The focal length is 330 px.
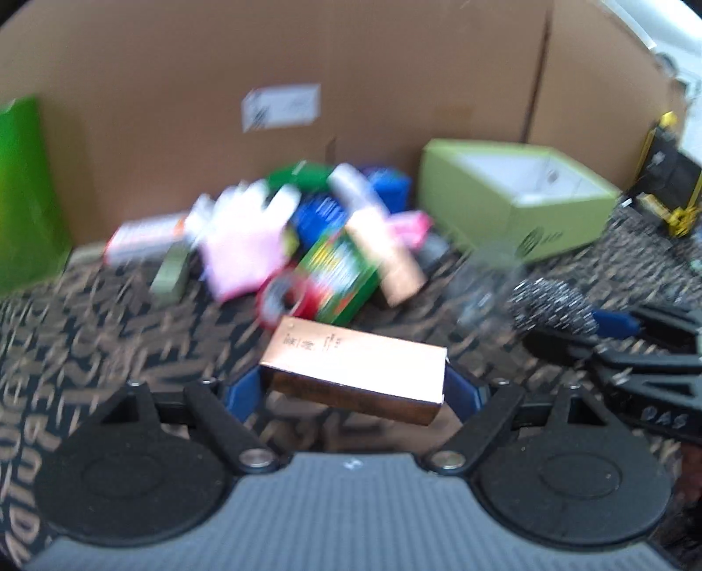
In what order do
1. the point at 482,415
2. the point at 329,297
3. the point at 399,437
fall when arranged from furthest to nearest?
1. the point at 329,297
2. the point at 399,437
3. the point at 482,415

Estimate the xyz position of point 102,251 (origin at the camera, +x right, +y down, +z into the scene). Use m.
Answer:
(-0.307, -0.042, 0.314)

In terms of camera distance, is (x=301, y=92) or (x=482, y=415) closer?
(x=482, y=415)

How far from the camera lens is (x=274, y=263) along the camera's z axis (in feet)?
0.918

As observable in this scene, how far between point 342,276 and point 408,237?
0.107 metres

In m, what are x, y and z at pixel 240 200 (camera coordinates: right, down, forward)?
(-0.121, -0.092, 0.330)

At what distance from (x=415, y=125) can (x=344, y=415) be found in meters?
0.360

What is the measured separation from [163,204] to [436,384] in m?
0.360

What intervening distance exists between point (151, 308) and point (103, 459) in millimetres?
244

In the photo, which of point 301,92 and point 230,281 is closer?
point 230,281

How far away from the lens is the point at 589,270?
0.363 metres

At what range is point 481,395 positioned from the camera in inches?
3.97

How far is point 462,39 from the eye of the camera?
1.052 ft

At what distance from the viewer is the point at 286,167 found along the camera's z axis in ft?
1.202

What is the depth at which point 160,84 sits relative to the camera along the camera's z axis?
248mm

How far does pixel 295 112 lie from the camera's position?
32.7 cm

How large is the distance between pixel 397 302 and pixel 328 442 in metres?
0.142

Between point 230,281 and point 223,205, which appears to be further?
point 223,205

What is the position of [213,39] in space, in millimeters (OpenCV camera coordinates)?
(-141, -250, 239)

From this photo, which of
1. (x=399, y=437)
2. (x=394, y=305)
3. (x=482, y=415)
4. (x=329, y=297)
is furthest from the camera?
(x=394, y=305)

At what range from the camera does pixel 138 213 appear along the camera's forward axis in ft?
1.071

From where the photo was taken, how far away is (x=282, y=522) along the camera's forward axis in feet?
0.140

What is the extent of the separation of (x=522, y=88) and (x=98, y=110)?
0.578m
